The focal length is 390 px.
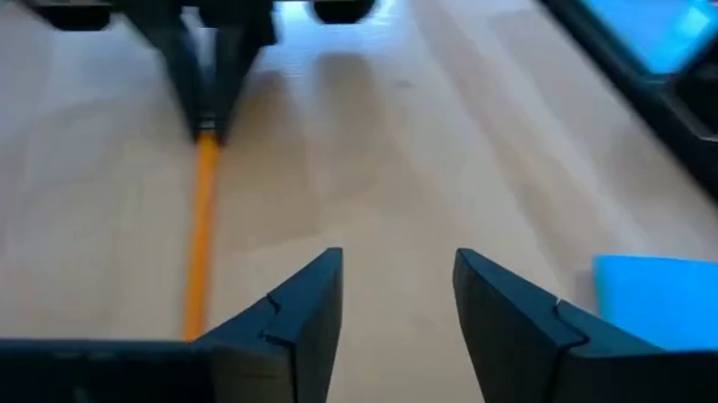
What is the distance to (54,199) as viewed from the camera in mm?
187

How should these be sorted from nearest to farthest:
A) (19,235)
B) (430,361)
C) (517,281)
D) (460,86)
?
(517,281), (430,361), (19,235), (460,86)

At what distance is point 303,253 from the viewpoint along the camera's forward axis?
0.172m

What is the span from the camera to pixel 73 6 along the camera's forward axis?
214 mm

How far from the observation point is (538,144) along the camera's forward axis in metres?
0.207

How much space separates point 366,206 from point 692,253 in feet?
0.489

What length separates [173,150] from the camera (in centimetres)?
20.4

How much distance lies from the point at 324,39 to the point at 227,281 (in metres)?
0.169

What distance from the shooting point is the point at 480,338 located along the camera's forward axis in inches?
3.39

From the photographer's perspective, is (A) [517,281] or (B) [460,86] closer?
(A) [517,281]

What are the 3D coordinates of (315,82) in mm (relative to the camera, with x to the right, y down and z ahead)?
(-26, -70, 232)

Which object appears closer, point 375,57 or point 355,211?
point 355,211

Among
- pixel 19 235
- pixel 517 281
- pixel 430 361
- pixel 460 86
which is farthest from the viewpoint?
pixel 460 86

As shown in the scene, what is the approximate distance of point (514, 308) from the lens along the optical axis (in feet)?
0.234

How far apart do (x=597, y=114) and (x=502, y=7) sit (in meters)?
0.110

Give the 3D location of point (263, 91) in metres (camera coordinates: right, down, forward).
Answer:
(-0.055, -0.064, 0.228)

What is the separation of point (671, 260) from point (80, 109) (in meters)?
0.303

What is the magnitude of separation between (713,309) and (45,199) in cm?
29.4

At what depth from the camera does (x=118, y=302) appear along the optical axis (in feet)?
0.526

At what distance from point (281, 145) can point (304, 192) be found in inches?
1.29

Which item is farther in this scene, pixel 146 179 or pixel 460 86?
pixel 460 86

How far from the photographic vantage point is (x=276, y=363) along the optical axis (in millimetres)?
52

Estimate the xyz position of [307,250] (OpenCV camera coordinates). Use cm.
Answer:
(-2.3, 2.2, 17.3)
